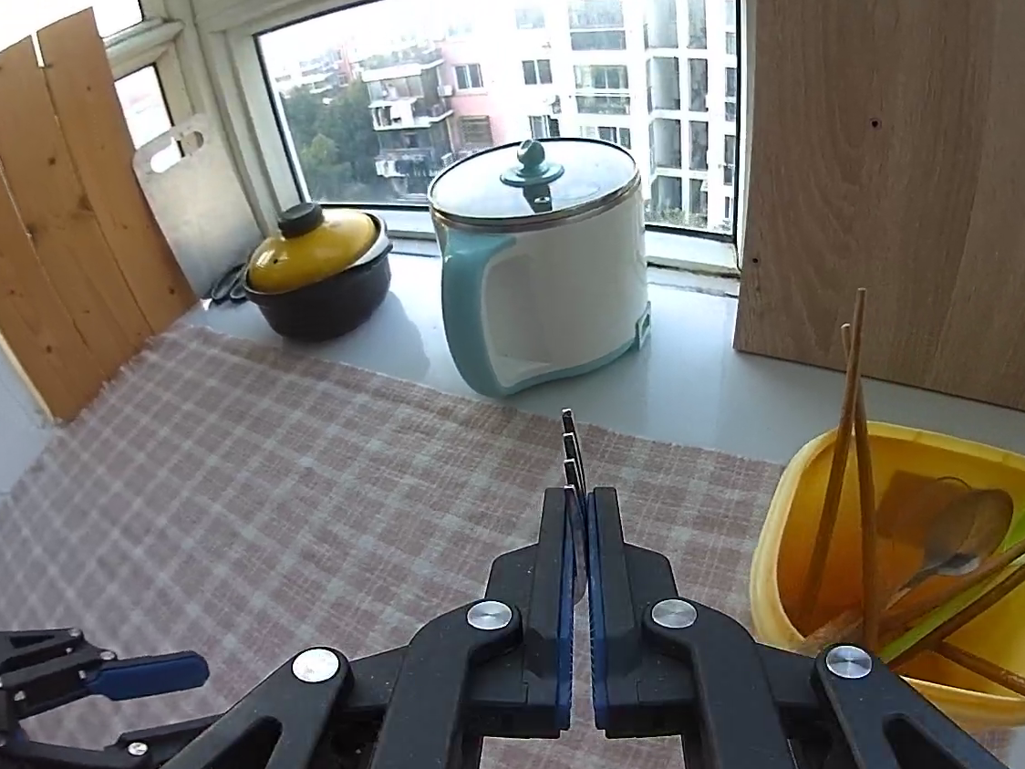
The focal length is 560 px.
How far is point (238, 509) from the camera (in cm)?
37.8
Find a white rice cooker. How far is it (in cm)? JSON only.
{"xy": [542, 227], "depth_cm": 36.7}
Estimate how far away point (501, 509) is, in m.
0.37
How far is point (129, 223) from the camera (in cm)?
52.1
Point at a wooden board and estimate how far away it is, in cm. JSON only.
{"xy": [1023, 129], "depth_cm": 27.6}
